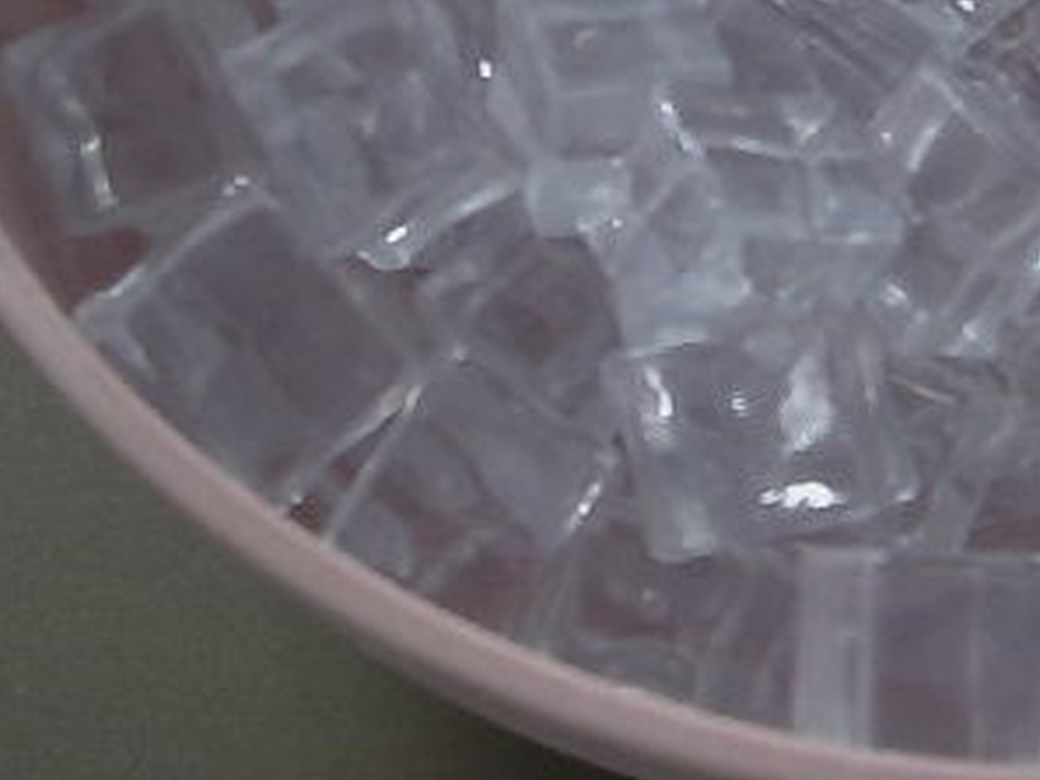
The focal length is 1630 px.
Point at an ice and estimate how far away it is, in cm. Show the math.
Location: (267, 351)
Edges: (168, 244), (358, 435)
Size in pixels = √((358 - 168)² + (435 - 244)²) = 269 px
Real size ≈ 2.5 cm
Depth = focal length × real size / size in pixels = 1630 × 2.5 / 269 = 15.1 cm
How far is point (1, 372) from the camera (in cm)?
22.5
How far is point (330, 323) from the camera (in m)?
0.15
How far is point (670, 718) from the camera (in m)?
0.11
